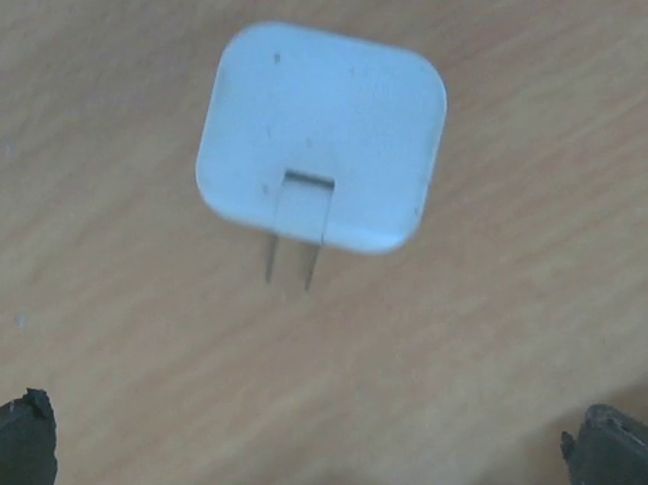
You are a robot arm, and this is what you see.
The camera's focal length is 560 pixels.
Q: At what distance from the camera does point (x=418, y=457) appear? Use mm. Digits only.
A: 169
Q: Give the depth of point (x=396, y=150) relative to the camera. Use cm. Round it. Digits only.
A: 15
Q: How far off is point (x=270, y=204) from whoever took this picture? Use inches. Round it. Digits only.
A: 6
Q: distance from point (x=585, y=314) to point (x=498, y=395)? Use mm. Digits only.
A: 35
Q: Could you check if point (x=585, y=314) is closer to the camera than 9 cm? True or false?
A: false
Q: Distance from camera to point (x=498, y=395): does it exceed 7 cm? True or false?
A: true
